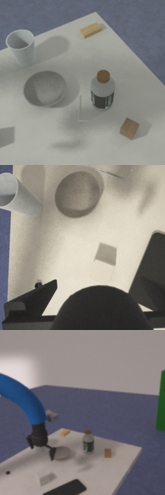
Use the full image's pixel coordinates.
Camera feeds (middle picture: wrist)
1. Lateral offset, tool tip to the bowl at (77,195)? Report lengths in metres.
left: 0.052 m
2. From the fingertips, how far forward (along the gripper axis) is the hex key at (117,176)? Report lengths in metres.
0.169 m
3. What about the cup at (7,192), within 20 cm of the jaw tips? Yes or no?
no
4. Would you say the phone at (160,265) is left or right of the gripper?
right
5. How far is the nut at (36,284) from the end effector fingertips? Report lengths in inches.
9.5 in
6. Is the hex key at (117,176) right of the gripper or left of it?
right
